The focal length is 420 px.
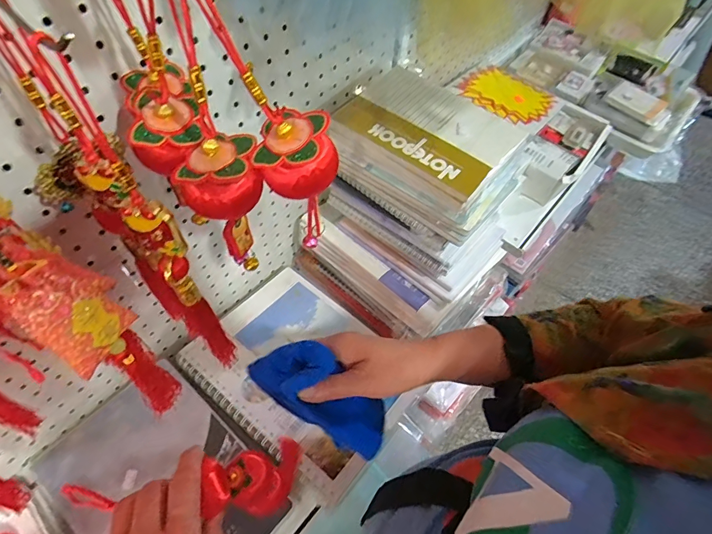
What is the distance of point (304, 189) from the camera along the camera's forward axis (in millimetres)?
285

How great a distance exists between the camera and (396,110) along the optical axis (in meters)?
0.527

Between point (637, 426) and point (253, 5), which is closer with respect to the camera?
point (637, 426)

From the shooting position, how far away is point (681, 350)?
29.2cm

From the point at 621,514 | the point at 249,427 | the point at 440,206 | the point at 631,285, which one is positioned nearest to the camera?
the point at 621,514

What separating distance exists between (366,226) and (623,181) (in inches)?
69.41

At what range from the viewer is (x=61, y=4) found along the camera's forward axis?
0.278 metres

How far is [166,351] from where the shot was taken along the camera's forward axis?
0.591 m

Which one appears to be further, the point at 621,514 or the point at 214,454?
the point at 214,454

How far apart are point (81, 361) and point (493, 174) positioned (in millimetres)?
424

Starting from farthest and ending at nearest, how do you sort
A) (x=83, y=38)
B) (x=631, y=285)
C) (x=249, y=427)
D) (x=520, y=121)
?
(x=631, y=285) → (x=520, y=121) → (x=249, y=427) → (x=83, y=38)

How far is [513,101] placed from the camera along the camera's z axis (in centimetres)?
78.3

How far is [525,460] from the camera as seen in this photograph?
0.869 feet

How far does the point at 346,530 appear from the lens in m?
0.681

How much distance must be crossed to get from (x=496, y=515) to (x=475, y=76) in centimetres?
79.0

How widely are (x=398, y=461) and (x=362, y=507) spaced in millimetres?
95

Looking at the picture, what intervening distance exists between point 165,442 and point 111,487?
0.067 metres

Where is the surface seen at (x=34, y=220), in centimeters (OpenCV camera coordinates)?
(-26.0, -3.7, 34.1)

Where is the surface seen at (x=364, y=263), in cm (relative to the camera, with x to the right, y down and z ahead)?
(1.2, -0.5, 61.0)

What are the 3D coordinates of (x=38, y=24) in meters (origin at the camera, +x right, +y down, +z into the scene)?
(-0.206, -0.158, 0.274)

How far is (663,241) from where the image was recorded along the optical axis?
177.4cm

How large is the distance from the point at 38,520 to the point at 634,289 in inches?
74.78

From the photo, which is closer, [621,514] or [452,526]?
[621,514]
